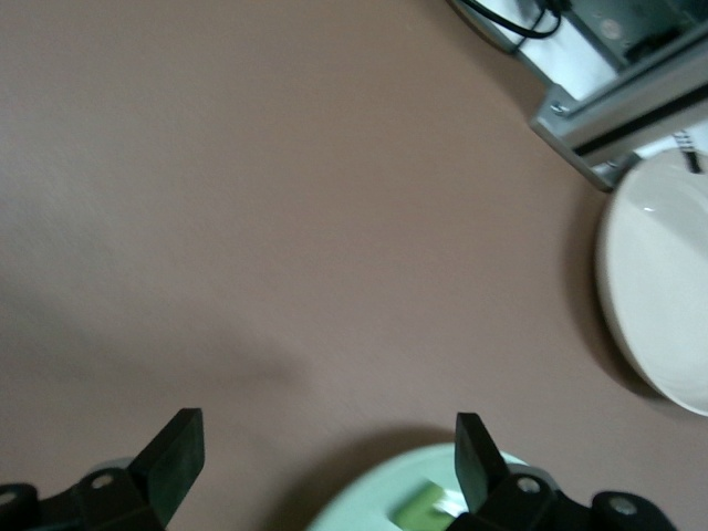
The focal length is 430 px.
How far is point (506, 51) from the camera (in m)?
0.32
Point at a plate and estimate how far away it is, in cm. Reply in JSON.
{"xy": [653, 243], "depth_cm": 34.7}
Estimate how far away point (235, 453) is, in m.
0.22
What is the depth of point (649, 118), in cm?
26.7
